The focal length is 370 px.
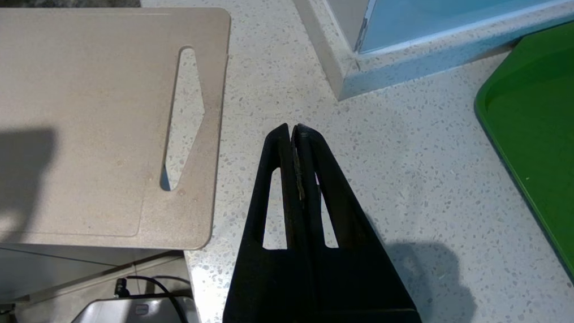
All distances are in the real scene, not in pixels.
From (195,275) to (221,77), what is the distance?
0.658 ft

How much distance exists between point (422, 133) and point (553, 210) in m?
0.132

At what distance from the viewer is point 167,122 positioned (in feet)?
1.191

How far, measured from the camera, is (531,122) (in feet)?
1.246

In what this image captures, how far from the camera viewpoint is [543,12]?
0.366m

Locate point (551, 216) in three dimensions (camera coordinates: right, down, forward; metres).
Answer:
(0.237, 0.050, 0.345)

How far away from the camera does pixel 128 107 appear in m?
0.367

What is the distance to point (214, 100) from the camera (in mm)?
373

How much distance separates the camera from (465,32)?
35.3 cm

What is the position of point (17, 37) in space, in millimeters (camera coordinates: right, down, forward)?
(-310, -143, 389)

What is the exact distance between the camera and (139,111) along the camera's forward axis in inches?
14.40

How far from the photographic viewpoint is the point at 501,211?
13.66 inches

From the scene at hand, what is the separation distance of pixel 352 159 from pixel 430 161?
7.5 centimetres

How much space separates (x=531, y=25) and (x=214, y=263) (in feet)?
1.236

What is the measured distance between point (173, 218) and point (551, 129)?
0.379m

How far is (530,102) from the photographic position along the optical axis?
1.272 ft

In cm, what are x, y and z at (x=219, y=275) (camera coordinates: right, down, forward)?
(-5.9, 9.9, 31.8)

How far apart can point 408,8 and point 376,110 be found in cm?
10.6
